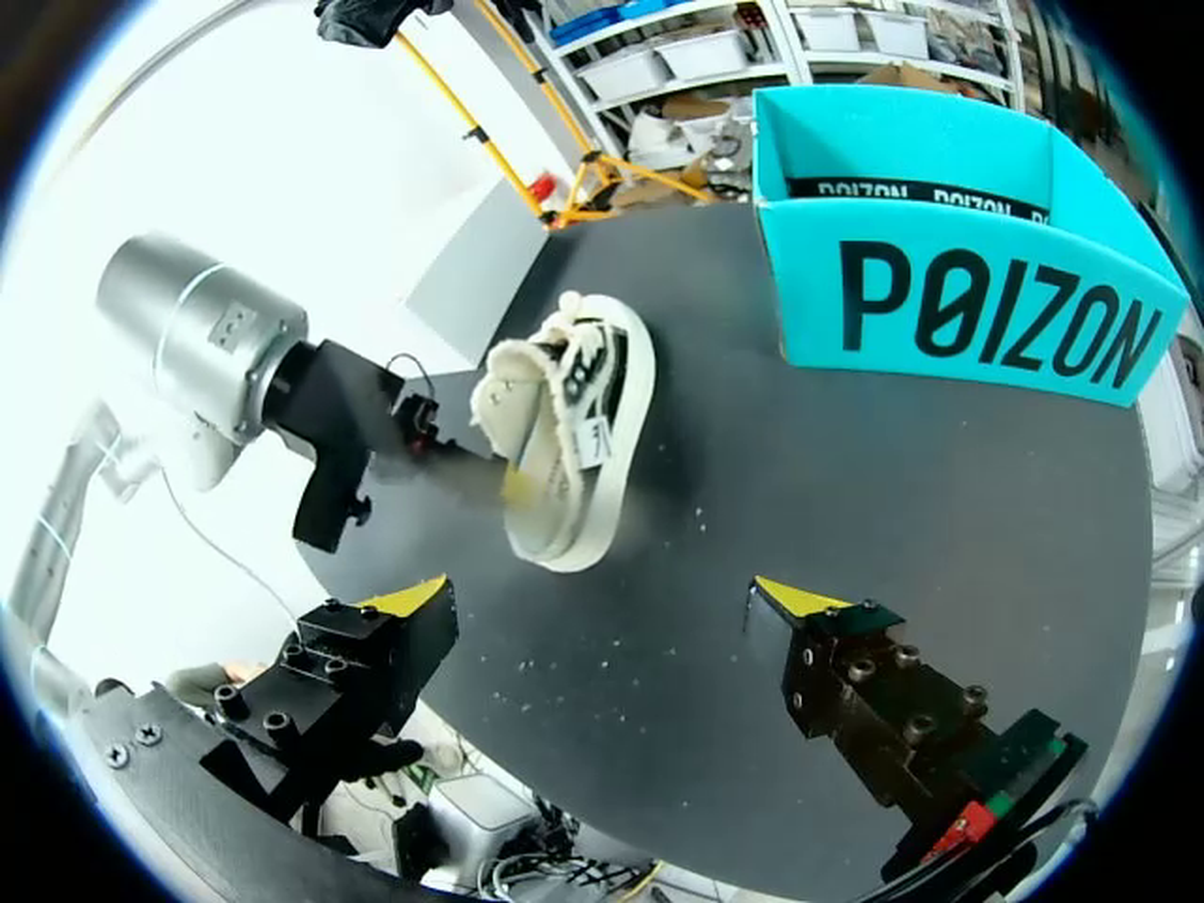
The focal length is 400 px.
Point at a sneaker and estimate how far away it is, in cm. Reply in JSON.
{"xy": [561, 399], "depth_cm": 27.7}
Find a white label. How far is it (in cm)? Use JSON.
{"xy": [591, 431], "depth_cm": 29.5}
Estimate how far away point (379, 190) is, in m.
1.199
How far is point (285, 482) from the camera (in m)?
1.132
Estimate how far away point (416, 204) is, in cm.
137.7
